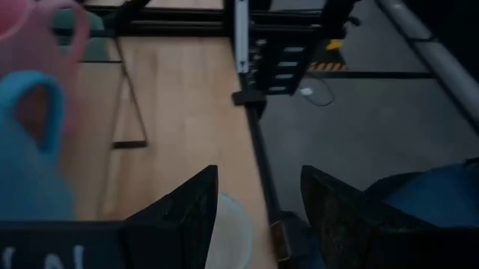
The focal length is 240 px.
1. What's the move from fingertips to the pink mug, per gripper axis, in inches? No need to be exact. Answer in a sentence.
Move 5 in to the left, 2 in up and 2 in forward.
